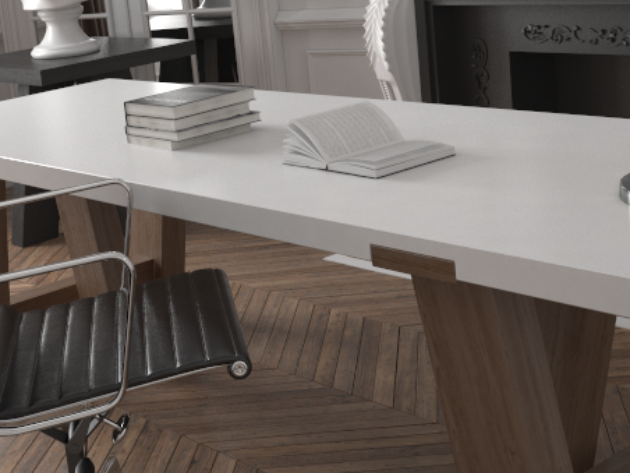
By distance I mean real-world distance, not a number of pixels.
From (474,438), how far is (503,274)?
0.38 metres

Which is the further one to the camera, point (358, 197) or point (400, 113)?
point (400, 113)

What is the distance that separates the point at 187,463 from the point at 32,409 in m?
0.97

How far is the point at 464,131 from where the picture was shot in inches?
108

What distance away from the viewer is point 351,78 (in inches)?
199

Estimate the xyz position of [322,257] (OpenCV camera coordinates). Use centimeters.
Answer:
(3, 7, 450)

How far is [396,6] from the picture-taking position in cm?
429

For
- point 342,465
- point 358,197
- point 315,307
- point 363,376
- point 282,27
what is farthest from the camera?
point 282,27

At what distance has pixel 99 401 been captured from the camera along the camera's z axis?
6.86 feet

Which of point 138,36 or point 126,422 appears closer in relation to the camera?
point 126,422

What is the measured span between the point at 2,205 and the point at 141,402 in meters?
1.01

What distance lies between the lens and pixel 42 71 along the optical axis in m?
4.54

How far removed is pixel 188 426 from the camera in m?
3.18

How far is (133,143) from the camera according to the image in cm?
296

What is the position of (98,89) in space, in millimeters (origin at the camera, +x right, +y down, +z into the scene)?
(-694, -468, 3891)

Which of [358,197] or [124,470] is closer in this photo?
[358,197]

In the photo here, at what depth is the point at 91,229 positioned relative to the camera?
3485mm

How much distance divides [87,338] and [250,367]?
1.27ft

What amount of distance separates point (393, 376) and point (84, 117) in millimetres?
1105

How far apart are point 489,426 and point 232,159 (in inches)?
34.7

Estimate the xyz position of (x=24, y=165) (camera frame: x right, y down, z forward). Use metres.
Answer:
(-0.69, -0.17, 2.88)

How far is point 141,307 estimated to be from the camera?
2423mm

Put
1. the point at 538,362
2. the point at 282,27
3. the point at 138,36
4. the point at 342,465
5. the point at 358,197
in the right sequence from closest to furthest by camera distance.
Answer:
the point at 538,362 < the point at 358,197 < the point at 342,465 < the point at 282,27 < the point at 138,36
